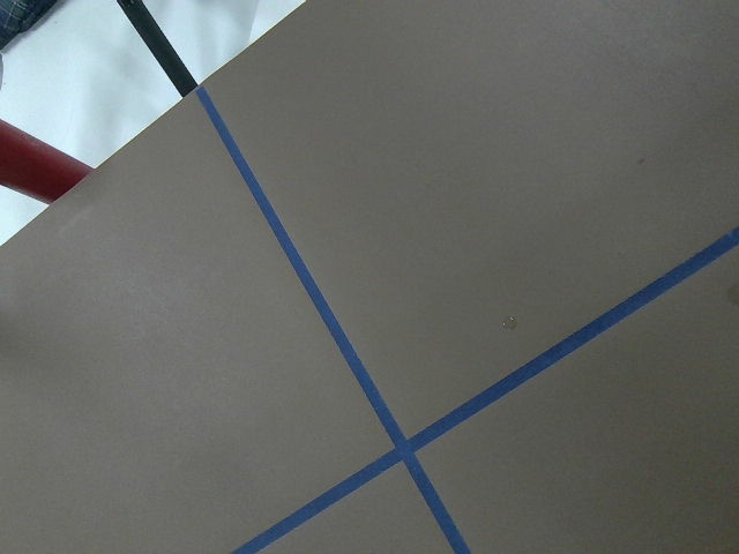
Prompt: Estimate the distance from the camera to point [628, 53]. Measure in cm. Roughly is fine. Format: JSON
Response: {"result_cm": 41}

Prompt: Give me the depth of point [666, 173]. Measure in cm. Roughly is fine. Format: JSON
Response: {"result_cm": 38}

Prompt: Estimate the depth separation of point [15, 163] relative to point [535, 40]. Measure in cm. Roughly is fine. Format: JSON
Response: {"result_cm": 12}

Prompt: Am I right that point [285, 372] is closer to the camera than point [155, 42], or not? Format: JSON
Response: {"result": true}

Prompt: How far from the camera would you say point [278, 152] is? Measure in cm. Roughly is fine. Format: JSON
Response: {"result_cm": 48}

